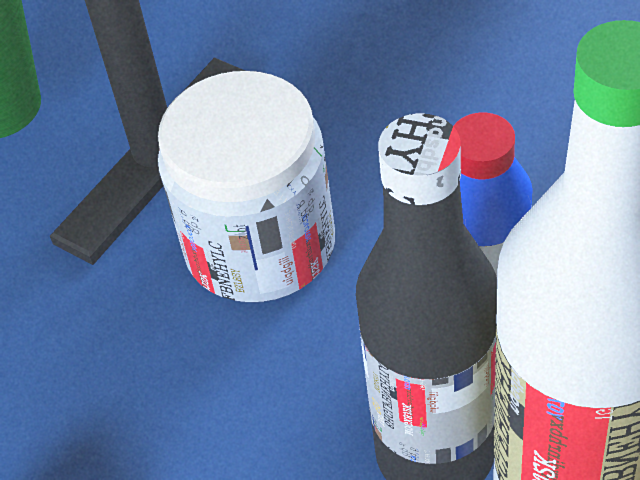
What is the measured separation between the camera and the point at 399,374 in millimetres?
578

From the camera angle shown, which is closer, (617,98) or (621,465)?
(617,98)

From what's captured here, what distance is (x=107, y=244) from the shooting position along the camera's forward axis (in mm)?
776

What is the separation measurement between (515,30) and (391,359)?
348 millimetres

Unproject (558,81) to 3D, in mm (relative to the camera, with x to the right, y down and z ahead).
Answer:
(144, -96, 826)

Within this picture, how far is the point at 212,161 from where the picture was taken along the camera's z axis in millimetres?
678

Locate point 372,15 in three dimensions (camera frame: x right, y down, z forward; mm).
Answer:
(34, -143, 875)

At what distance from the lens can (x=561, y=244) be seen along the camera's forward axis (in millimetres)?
478

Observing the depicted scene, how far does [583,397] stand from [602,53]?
0.149m

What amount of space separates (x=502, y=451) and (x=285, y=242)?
0.172 meters

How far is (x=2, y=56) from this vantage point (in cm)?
74.3

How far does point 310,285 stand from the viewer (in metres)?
0.752

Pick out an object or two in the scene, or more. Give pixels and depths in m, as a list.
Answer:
- bottle [427,314]: 0.547 m

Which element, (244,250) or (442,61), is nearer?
(244,250)

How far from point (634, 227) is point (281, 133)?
0.843 feet

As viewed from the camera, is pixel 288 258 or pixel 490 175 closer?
pixel 490 175

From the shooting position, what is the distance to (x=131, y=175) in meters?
0.796

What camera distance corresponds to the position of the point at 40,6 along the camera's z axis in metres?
0.909
